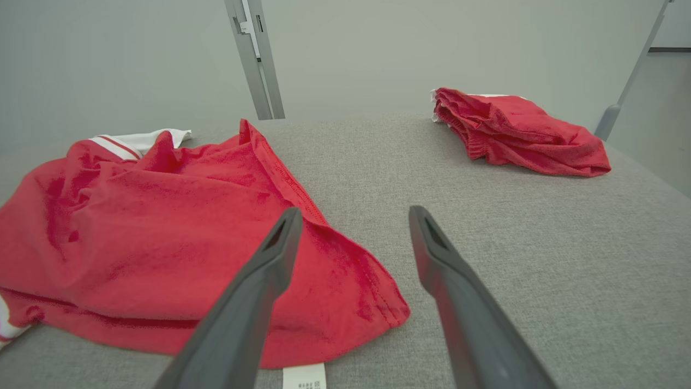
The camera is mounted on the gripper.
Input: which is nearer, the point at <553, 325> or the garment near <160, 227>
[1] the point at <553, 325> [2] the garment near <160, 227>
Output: 1
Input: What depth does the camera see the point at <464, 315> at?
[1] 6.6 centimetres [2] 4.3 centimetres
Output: 1
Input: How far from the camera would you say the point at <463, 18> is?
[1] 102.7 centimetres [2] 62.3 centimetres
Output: 2
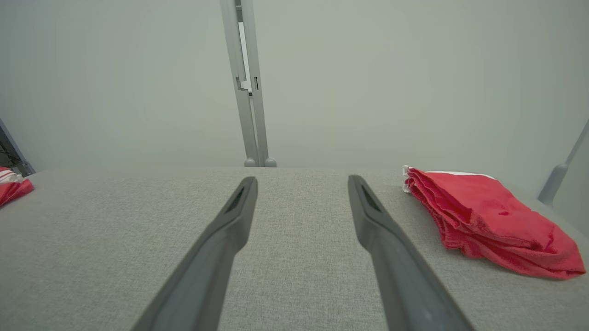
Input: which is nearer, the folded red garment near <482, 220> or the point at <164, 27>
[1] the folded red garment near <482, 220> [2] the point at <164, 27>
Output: 1
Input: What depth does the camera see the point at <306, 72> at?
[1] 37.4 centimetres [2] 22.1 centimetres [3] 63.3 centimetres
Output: 3
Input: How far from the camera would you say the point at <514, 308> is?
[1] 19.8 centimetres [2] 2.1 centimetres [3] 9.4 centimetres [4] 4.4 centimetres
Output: 1
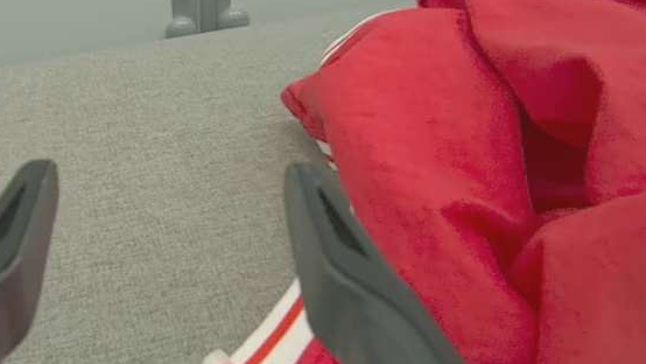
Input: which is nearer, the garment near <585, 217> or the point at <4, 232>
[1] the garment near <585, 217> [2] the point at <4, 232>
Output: 2
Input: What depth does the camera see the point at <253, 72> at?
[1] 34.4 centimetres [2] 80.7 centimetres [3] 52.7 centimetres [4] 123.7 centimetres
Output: 1
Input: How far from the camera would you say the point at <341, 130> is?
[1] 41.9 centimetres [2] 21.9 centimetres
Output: 2
